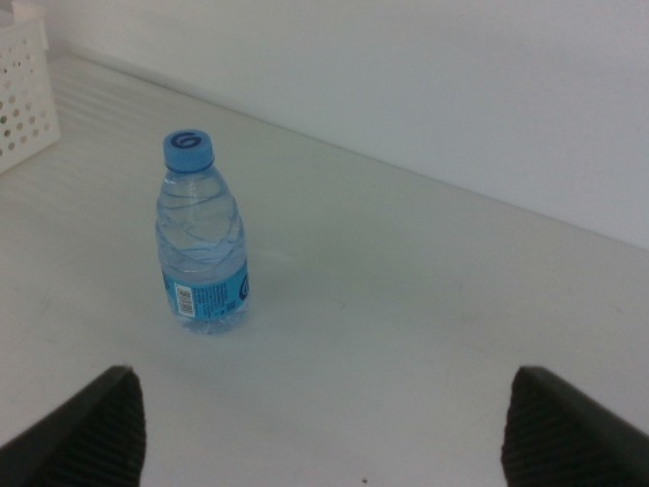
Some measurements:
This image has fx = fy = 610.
> From this vantage point, how far off is the spot at pixel (509,383), in cm?
about 46.4 centimetres
> Check the photo: how much farther is the spot at pixel (142,218) than the spot at pixel (206,236), in cm?
about 16.8 centimetres
> Has the spot at pixel (160,133) got more than 140 centimetres of space between it and the camera?
no
